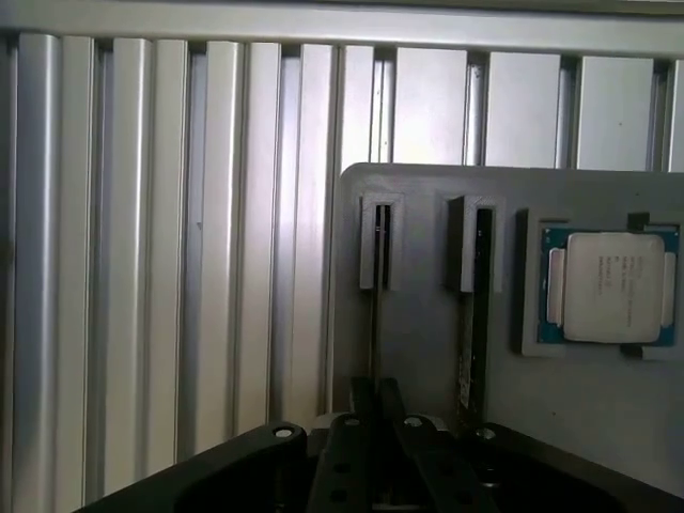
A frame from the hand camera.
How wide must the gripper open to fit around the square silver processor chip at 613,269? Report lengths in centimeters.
It's about 3.8 cm across.
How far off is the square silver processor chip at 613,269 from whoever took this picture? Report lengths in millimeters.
158 mm from the camera.
